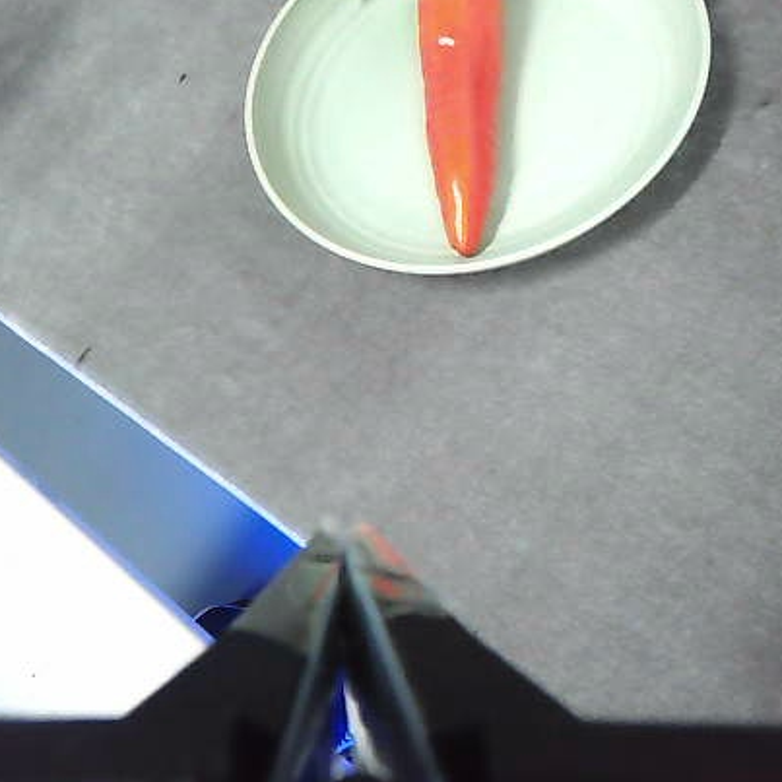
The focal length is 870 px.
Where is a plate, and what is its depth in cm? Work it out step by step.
Position in the image: (608, 18)
Edges: (247, 130), (708, 63)
Apparent size = sqrt((708 - 247)**2 + (130 - 63)**2) = 466 px
Actual size ~ 19.8 cm
Distance = focal length * actual size / apparent size = 870 * 19.8 / 466 = 37.0 cm
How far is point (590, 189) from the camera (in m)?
0.360
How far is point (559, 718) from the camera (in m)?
0.078
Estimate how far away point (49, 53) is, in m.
0.493
